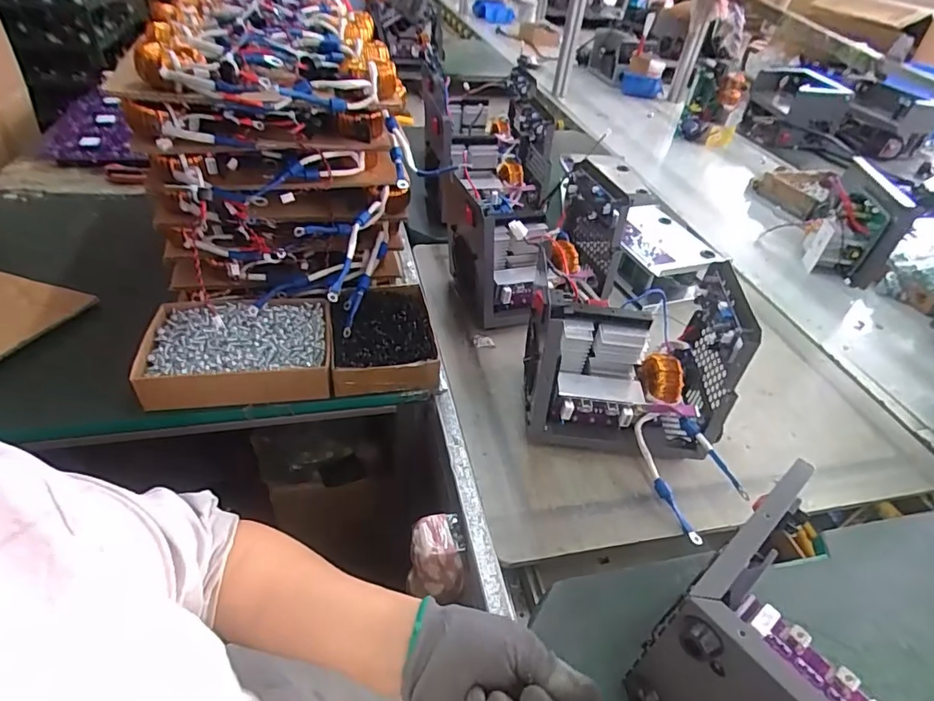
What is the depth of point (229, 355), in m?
0.610
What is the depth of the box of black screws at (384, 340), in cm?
67.9
